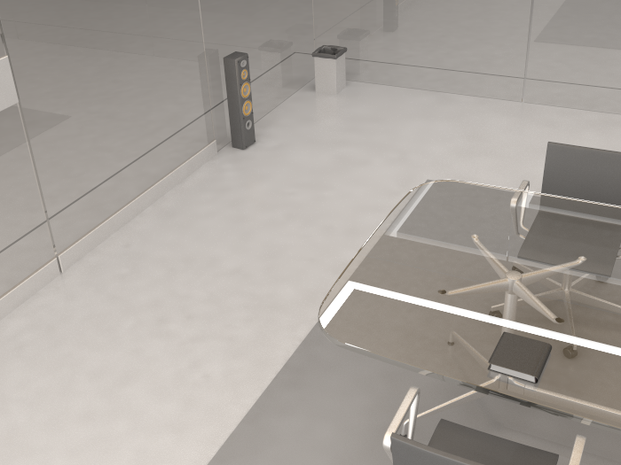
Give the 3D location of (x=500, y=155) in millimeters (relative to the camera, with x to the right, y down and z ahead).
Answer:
(1339, -546, 5597)

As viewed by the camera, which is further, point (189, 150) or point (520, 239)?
point (189, 150)

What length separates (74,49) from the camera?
4.26 metres

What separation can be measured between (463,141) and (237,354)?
277 centimetres

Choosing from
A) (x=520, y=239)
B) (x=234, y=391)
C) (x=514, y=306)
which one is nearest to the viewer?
(x=514, y=306)

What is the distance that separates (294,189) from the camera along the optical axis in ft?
17.4

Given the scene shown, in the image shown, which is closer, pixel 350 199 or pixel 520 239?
pixel 520 239

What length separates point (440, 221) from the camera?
3454mm

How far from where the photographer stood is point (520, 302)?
9.65 feet

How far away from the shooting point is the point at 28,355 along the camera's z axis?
3.91 m

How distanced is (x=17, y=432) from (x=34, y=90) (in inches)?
68.7

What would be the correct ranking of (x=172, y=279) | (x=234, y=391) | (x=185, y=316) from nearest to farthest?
(x=234, y=391)
(x=185, y=316)
(x=172, y=279)

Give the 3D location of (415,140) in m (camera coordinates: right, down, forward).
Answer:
(0.78, -0.69, 5.87)

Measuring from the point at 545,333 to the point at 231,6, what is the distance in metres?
3.72

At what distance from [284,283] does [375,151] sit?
1.74m

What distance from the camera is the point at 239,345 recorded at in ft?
12.9

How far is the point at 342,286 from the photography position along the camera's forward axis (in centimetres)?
307

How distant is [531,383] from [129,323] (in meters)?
2.25

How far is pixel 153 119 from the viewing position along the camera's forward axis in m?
5.03

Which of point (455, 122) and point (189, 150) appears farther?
point (455, 122)

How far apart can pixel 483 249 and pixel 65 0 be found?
2558 millimetres

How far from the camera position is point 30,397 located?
3653 mm

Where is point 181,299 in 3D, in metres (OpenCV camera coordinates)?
(-0.70, 0.37, 4.27)
